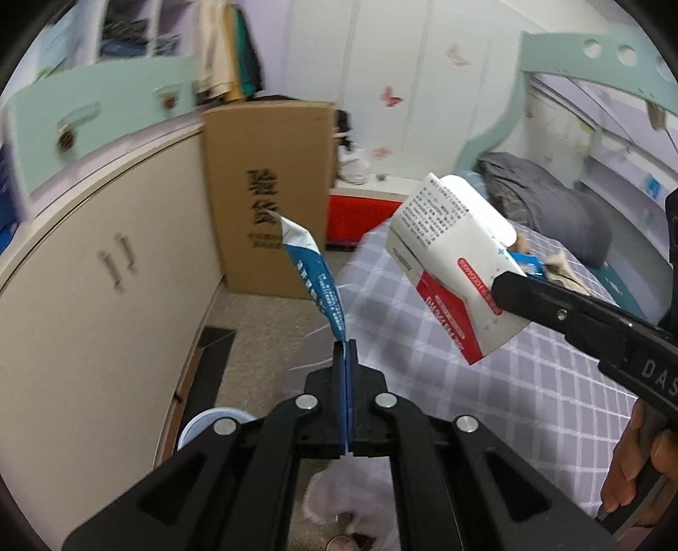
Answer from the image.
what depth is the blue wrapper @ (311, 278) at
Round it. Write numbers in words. Thirteen centimetres.
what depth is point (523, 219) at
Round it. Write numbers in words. Ninety-three centimetres.
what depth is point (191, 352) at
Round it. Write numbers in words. Eighty-six centimetres.
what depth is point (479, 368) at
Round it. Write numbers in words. Twenty centimetres.
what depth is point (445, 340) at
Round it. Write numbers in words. Twenty-two centimetres.
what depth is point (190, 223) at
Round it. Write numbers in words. Seventy-seven centimetres.
